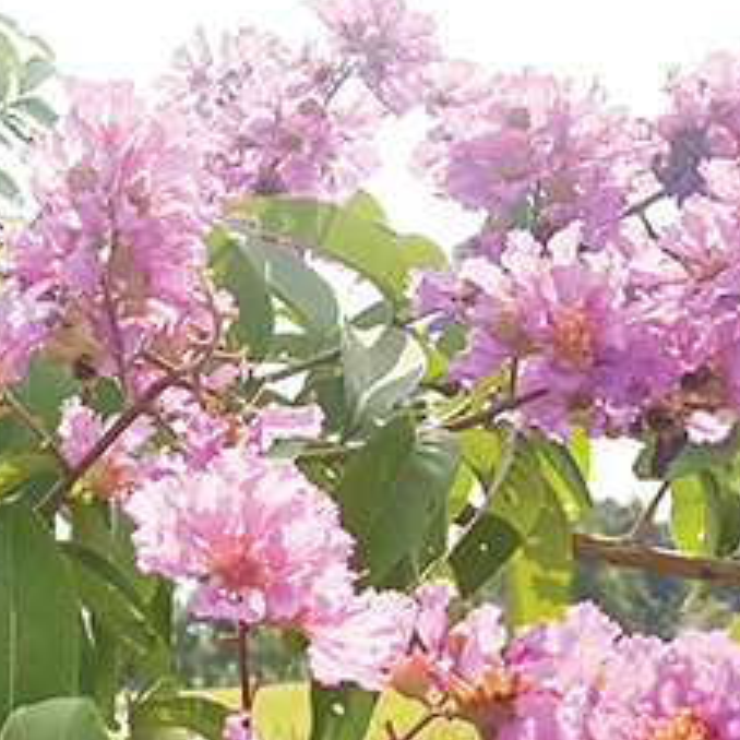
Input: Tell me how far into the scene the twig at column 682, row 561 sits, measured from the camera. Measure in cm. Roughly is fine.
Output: 76 cm
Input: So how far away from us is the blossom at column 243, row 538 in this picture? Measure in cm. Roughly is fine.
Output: 50 cm
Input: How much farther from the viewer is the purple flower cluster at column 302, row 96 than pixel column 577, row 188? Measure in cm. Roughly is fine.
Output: 13 cm
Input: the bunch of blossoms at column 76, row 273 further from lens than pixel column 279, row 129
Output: No
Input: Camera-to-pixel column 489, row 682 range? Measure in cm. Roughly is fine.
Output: 49 cm
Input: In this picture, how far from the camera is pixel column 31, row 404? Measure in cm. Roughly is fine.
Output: 63 cm
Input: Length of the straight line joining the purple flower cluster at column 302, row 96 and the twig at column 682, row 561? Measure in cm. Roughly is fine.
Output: 28 cm
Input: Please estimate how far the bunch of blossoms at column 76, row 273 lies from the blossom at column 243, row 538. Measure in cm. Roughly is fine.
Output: 11 cm
